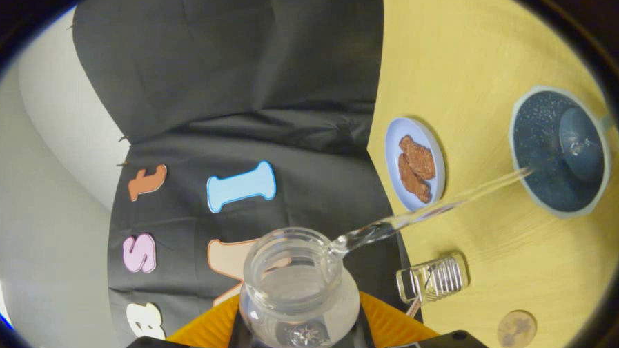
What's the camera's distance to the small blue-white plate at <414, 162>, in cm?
39cm from the camera.
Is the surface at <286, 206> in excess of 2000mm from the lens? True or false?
false
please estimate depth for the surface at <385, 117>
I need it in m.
Roughly 0.51m.
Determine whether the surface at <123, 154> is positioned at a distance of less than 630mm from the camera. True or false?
false
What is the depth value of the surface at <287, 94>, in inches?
39in.
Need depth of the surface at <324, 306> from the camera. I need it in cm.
It's roughly 9cm from the lens.
